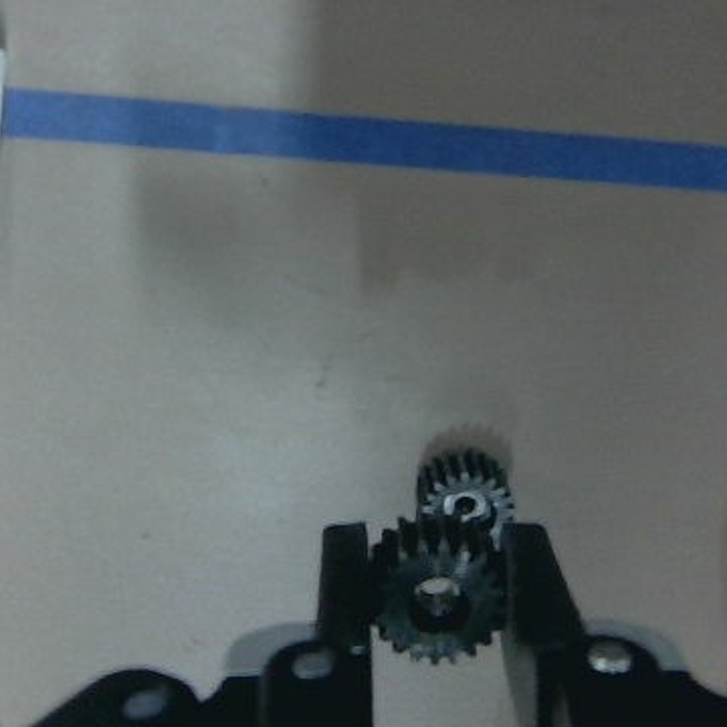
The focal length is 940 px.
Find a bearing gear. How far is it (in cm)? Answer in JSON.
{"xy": [433, 566], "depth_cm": 14.2}
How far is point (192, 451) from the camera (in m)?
0.214
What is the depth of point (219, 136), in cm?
19.1
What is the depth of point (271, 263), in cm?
20.0
